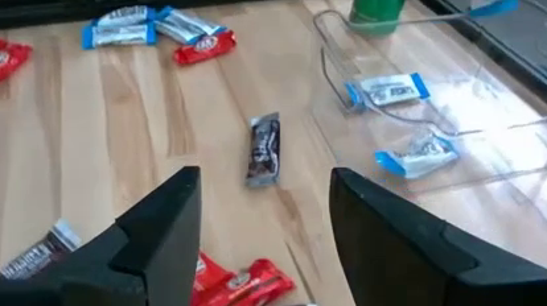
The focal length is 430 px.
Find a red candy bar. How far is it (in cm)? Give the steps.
Pixel: (213, 46)
Endpoints: (175, 57), (234, 38)
Size in the image = √((234 - 175)² + (57 - 38)²) = 62 px
Real size ≈ 8.1 cm
Distance = focal length · real size / size in the image = 430 · 8.1 / 62 = 56.2 cm
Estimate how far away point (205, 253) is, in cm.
33.7
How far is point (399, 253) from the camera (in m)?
0.073
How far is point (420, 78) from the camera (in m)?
0.488
